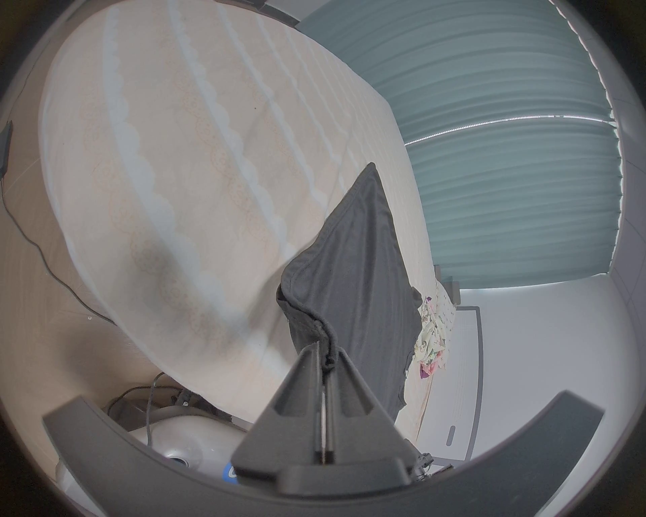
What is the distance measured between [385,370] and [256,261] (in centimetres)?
33.9

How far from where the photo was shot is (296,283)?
0.518 ft

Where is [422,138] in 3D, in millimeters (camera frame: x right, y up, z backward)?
(841, 1019, -1165)

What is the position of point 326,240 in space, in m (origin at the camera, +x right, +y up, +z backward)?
(0.005, 0.022, -0.207)

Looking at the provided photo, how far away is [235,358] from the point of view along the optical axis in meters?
0.113

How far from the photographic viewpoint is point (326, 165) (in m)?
0.224

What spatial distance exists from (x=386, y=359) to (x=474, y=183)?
5.502ft

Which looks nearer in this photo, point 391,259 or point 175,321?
point 175,321

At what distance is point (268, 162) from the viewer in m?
0.147

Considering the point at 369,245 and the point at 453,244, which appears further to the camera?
the point at 453,244

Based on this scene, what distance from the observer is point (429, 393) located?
1.016 m

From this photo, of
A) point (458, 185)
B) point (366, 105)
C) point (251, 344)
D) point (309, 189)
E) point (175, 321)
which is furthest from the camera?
point (458, 185)

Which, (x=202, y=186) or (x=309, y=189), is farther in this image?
(x=309, y=189)

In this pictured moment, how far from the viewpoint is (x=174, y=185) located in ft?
0.280

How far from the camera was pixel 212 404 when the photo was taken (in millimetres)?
95

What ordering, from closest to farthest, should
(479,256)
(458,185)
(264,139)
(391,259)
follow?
(264,139)
(391,259)
(458,185)
(479,256)

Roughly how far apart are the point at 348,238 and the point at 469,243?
74.97 inches

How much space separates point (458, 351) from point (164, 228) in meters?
1.894

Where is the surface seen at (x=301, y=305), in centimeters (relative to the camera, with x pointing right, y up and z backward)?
(-1.4, -3.1, -11.1)

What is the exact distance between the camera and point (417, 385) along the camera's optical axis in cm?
71.7

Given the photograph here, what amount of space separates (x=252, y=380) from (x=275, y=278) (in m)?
0.090

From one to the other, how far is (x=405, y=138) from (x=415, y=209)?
910mm

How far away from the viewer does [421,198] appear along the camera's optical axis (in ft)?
4.880
